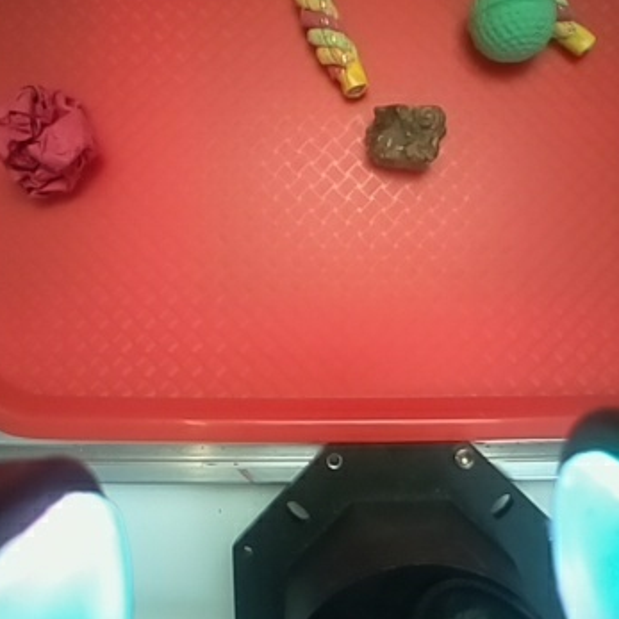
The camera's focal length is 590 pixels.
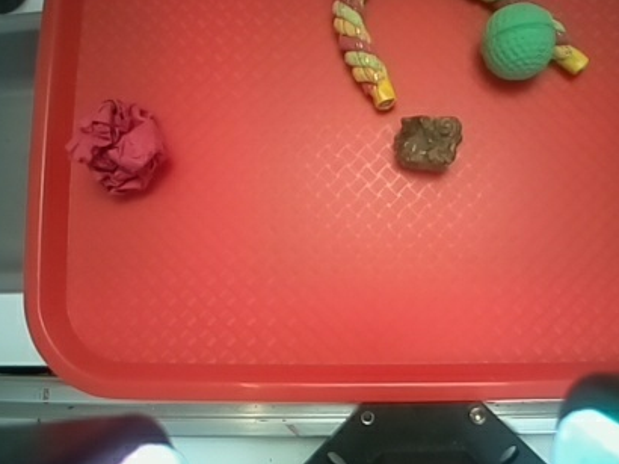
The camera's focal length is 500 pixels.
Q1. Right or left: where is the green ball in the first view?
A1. right

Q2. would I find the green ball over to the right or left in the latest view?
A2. right

